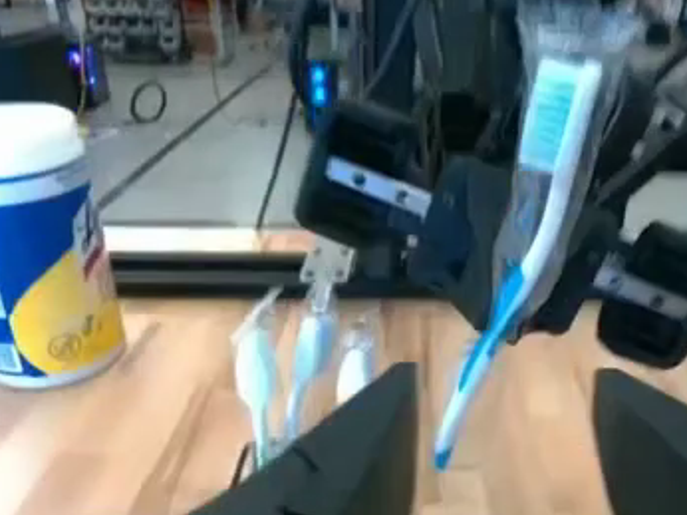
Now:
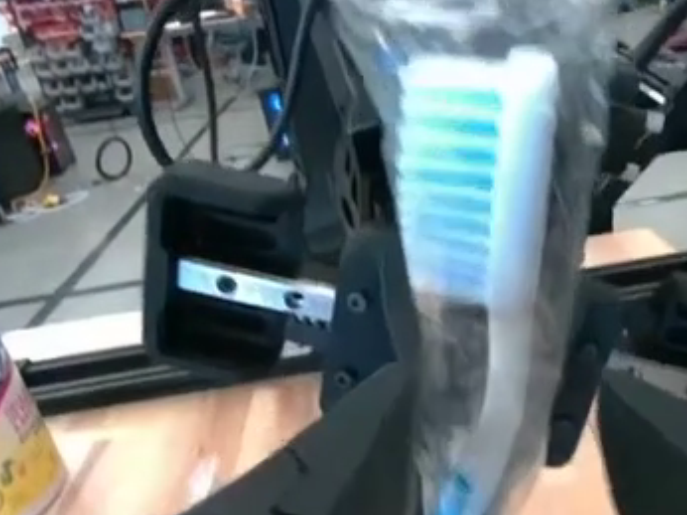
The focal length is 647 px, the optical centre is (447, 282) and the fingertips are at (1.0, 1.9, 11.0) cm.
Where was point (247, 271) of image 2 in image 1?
[375, 172]
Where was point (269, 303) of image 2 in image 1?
[384, 196]
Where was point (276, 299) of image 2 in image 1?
[390, 194]
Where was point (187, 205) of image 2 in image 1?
[343, 122]
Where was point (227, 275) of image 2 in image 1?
[360, 173]
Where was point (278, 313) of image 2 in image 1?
[388, 205]
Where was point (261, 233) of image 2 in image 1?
[385, 150]
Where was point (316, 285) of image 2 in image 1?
[417, 189]
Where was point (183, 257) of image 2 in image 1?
[333, 156]
